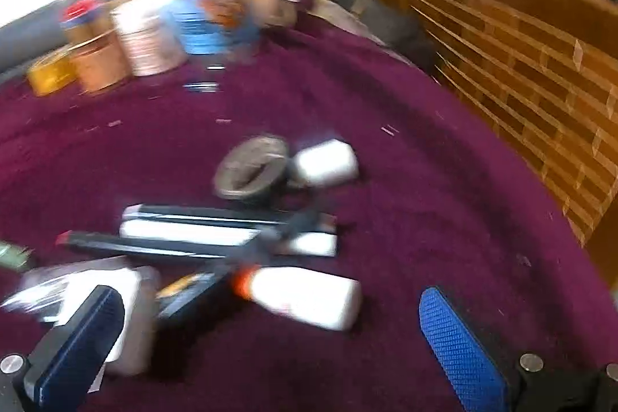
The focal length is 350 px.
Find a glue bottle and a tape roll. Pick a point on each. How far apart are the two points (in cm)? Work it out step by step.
Glue bottle: at (327, 300), depth ≈ 15.8 cm
Tape roll: at (50, 73), depth ≈ 49.8 cm
Offset in the image plane ≈ 47.0 cm
Depth offset = 49.8 - 15.8 = 34.0 cm
Straight-line distance = sqrt(offset in the image plane^2 + depth offset^2) = sqrt(47.0^2 + 34.0^2) = 58.0 cm
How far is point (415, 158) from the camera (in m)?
0.26
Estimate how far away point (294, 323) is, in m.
0.18
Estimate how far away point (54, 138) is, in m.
0.38
